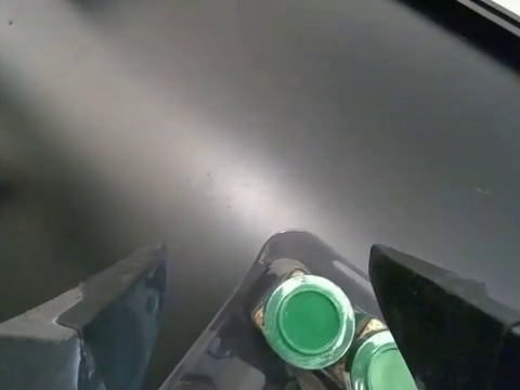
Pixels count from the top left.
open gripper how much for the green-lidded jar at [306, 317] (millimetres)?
About 44 mm
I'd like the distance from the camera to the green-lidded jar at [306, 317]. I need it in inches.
About 6.8 in
